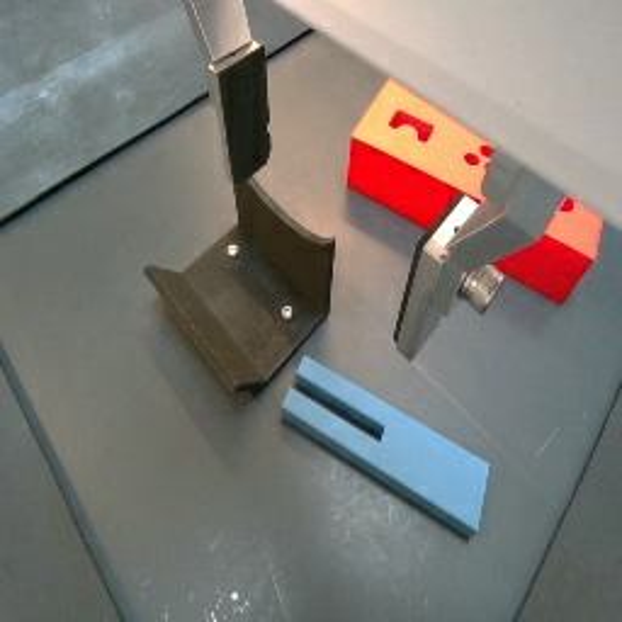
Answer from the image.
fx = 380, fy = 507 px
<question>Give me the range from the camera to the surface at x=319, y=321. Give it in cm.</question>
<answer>Roughly 33.5 cm from the viewpoint.</answer>
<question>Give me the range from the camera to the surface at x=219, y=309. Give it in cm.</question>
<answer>Roughly 33.5 cm from the viewpoint.</answer>
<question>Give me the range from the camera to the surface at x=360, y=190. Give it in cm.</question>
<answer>Roughly 41.2 cm from the viewpoint.</answer>
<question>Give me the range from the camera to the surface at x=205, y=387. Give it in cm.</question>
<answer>Roughly 31.1 cm from the viewpoint.</answer>
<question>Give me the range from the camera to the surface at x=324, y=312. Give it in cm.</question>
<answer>Roughly 33.4 cm from the viewpoint.</answer>
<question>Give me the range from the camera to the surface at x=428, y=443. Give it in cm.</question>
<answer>Roughly 27.7 cm from the viewpoint.</answer>
